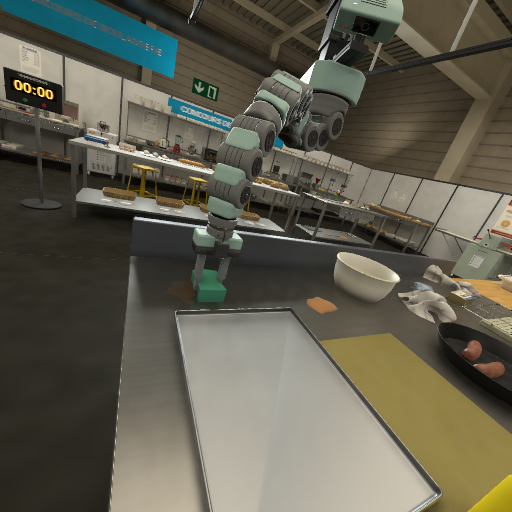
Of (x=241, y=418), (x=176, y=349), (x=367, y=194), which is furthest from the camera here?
(x=367, y=194)

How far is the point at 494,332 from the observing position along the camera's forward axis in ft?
2.932

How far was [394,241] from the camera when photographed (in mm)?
7766

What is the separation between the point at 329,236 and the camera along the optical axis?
5.034 meters

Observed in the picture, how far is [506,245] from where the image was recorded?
17.479ft

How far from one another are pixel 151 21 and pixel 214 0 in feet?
7.984

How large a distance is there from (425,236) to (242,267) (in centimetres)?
781.4

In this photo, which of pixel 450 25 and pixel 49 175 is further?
pixel 450 25

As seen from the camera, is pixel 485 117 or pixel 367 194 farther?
pixel 367 194

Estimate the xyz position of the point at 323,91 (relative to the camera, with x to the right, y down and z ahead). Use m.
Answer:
(0.241, -0.587, 0.860)

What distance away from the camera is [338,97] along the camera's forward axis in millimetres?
861

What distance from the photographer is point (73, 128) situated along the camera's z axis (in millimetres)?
4972

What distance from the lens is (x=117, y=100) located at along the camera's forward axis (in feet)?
17.077

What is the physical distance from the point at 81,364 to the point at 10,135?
6.065 meters

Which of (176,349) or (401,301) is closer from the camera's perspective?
(176,349)

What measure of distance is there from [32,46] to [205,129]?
3343 mm

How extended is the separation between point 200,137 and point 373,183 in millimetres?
6158

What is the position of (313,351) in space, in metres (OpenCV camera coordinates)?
(0.124, 0.205, 0.519)

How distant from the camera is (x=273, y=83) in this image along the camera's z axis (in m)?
0.547

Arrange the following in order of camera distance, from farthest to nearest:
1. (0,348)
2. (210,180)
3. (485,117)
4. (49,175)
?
(485,117) → (49,175) → (0,348) → (210,180)

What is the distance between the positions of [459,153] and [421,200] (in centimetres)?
157.4

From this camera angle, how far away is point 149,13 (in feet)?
24.474

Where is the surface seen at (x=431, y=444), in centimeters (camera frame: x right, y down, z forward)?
(28.6, 30.7, 39.3)
